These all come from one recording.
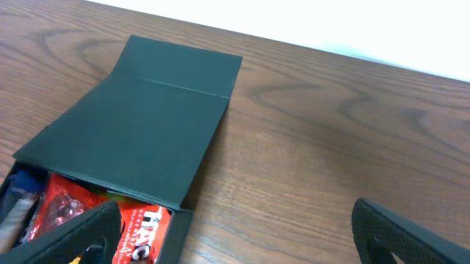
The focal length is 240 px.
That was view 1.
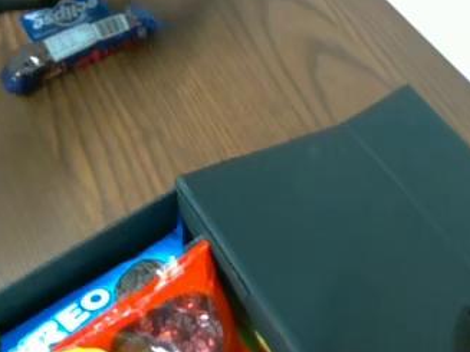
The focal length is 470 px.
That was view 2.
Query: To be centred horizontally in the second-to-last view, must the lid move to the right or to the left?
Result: right
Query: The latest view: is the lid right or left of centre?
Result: right
